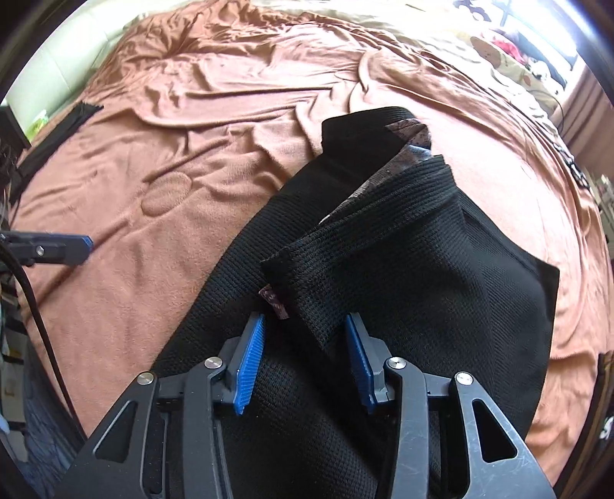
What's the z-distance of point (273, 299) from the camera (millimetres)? 121
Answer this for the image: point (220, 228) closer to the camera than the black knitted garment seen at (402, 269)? No
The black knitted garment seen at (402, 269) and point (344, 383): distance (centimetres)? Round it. 7
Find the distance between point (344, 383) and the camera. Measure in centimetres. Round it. 11
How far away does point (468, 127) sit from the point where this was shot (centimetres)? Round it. 34
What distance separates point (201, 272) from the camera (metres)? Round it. 0.18
